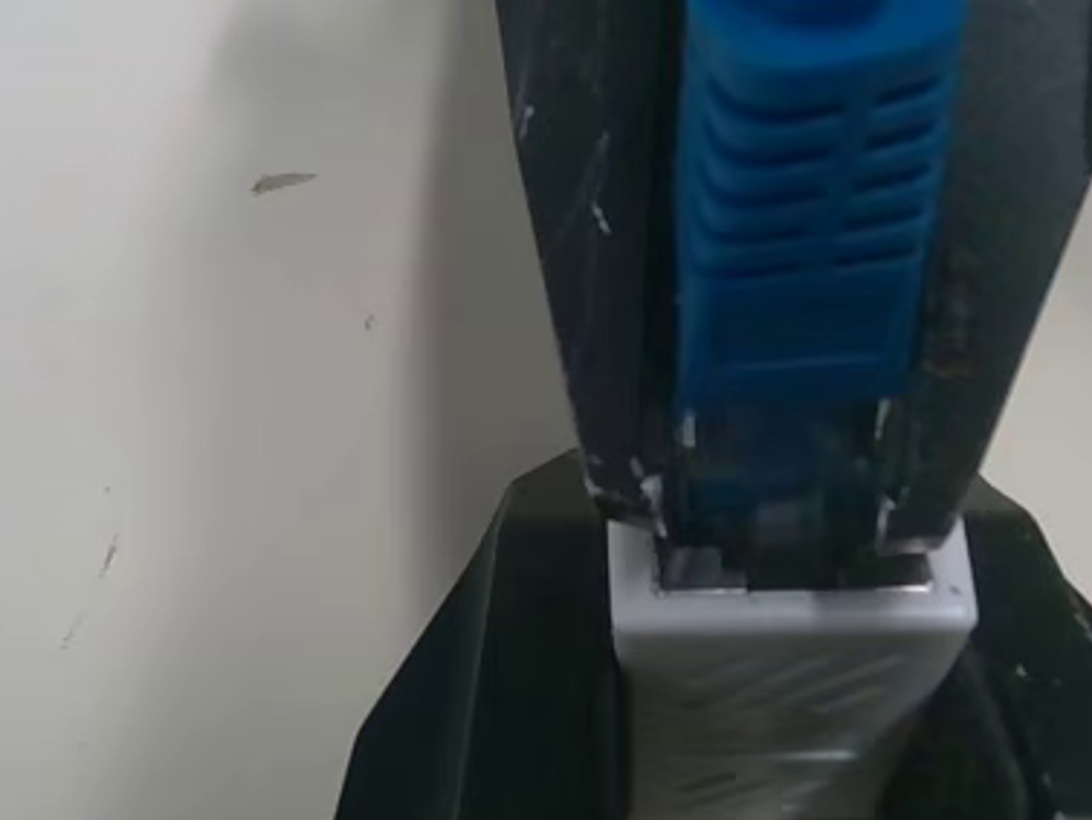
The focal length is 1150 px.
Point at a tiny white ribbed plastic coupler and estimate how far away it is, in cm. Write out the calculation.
Pixel: (783, 676)
Edges: (624, 675), (945, 675)
Apparent size = 945 - 624 = 321 px
Actual size: about 1.9 cm
Depth = focal length * actual size / apparent size = 1150 * 1.9 / 321 = 6.8 cm
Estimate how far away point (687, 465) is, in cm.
6.1
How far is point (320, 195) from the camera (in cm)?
13.4
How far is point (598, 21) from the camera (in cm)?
6.0
